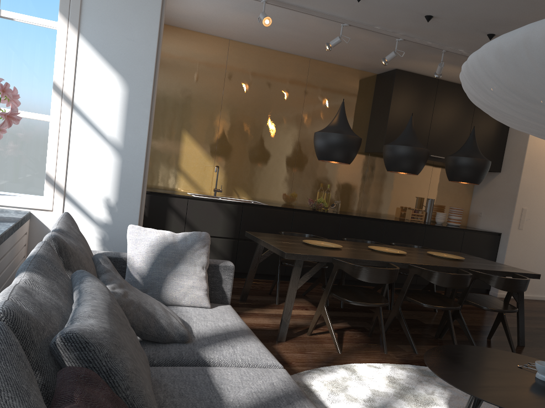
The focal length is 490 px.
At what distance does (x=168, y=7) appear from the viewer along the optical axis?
5.19m

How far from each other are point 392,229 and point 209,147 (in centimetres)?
255

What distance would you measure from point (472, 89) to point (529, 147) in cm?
584

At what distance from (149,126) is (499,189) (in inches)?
217

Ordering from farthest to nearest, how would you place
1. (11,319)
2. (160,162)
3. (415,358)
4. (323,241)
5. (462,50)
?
(160,162)
(462,50)
(323,241)
(415,358)
(11,319)

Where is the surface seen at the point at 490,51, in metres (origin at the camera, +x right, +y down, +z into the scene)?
(0.58, -0.40, 1.33)

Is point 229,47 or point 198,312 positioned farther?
point 229,47

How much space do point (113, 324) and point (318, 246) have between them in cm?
306

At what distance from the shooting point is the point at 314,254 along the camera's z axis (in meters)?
3.70

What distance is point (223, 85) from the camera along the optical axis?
609cm

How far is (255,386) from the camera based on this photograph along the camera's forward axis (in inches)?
69.5

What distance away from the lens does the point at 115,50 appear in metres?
3.00

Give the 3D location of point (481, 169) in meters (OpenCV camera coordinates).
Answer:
(1.92, -0.31, 4.53)

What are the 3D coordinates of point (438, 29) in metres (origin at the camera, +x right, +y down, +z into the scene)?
(1.56, -1.63, 4.71)

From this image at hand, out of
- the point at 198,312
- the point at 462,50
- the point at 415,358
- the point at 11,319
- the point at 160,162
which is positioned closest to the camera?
the point at 11,319

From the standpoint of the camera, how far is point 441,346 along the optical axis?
96.5 inches

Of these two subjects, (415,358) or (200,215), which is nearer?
(415,358)

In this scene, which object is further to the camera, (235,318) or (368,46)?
(368,46)

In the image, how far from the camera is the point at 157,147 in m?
5.90

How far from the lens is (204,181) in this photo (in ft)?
20.1

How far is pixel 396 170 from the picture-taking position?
172 inches

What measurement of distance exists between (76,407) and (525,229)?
7.12 m

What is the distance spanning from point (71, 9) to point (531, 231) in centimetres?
637
